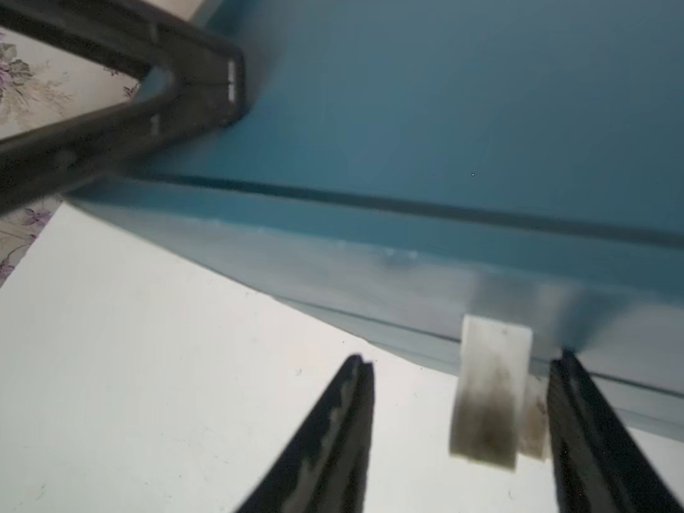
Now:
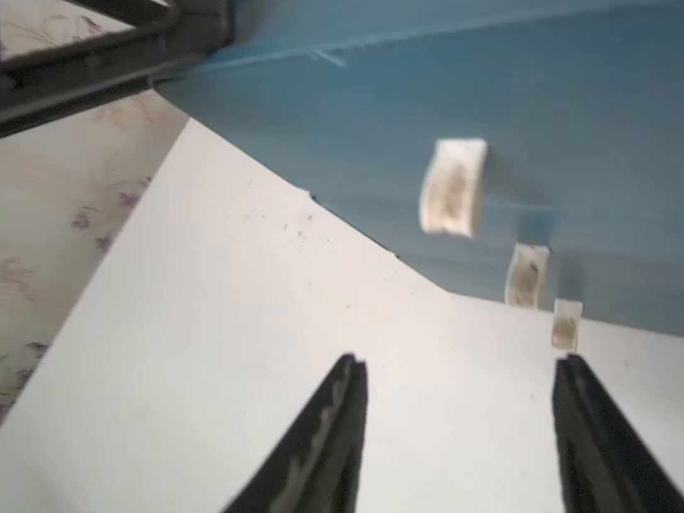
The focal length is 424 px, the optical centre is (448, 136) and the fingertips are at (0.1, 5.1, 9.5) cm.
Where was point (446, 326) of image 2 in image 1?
[412, 397]
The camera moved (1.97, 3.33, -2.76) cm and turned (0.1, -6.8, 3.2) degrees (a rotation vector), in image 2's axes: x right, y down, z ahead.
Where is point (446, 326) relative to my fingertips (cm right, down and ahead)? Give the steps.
Match in image 1: (412, 397)
Lens distortion: small
Corrected for the turn = (412, 397) rotated by (-0.1, 6.8, -3.2) degrees = (477, 398)
Parallax in y = 398 - 326 = 72 px
Pixels from centre = 398 - 136 = 262 px
Depth = (focal length · move down - pixels from centre · move ahead) / parallax = (424 · 3.33 - 262 · (-2.76)) / 72 = (1411.92 - (-723.12)) / 72 = 2135.04 / 72 = 29.7 cm
Right of the camera ≈ -0.1 cm
Down from the camera ≈ 12.3 cm
Offset = (right, down, depth) - fingertips = (-0.1, 12.3, 29.7) - (0.1, 5.1, 9.5) = (-0.2, 7.2, 20.2) cm
Between the fingers? no
